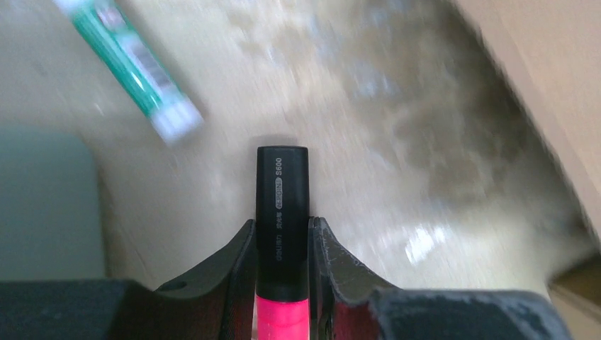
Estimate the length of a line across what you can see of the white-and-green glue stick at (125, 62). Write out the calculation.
True size ~ 1.8 cm
Opposite edges: (113, 73), (147, 46)
Apparent size = sqrt((147 - 113)**2 + (73 - 46)**2) = 43 px
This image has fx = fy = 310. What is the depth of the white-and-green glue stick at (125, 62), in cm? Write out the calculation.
Distance from the camera = focal length * true size / apparent size = 310 * 1.8 / 43 = 13.0 cm
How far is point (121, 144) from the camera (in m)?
0.143
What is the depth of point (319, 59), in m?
0.146
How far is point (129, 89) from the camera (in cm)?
12.6
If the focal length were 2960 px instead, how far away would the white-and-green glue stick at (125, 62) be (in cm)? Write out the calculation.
Distance from the camera = focal length * true size / apparent size = 2960 * 1.8 / 43 = 123.9 cm
